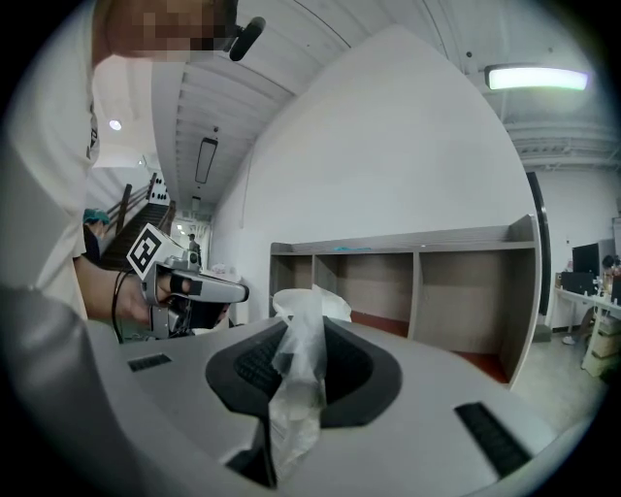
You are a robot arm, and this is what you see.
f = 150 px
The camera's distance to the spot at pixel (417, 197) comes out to 382mm.
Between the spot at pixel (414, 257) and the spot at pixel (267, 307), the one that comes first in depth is the spot at pixel (414, 257).
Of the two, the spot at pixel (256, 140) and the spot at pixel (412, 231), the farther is the spot at pixel (256, 140).
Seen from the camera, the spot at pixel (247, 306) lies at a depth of 1261mm.
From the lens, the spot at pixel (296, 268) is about 770mm away.
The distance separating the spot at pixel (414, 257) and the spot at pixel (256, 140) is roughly 2332mm.
